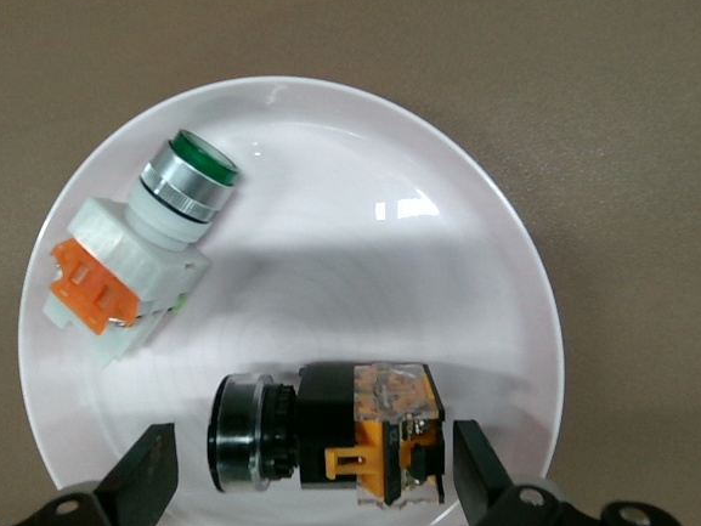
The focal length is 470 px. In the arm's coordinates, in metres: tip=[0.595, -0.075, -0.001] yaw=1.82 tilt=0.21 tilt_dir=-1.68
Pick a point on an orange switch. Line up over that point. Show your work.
Orange switch: at (324, 434)
Where the gripper would land: (314, 430)
Gap right in the picture ~ 0.010 m
Gap up in the picture ~ 0.012 m
Picture right, in the arm's axes = (cos(yaw), sin(yaw)) = (cos(1.82), sin(1.82)) = (-0.247, 0.969)
Picture up, in the arm's axes = (-sin(yaw), cos(yaw)) = (-0.969, -0.247)
Move = gap right * picture right + gap up * picture up = 0.010 * (-0.247, 0.969) + 0.012 * (-0.969, -0.247) = (-0.014, 0.007) m
Target = tip + move = (0.595, -0.075) + (-0.014, 0.007) = (0.581, -0.068) m
Distance to move = sqrt((-0.014)**2 + 0.007**2) = 0.016 m
Lined up to begin with (within 0.02 m)? 0.016 < 0.02, so yes
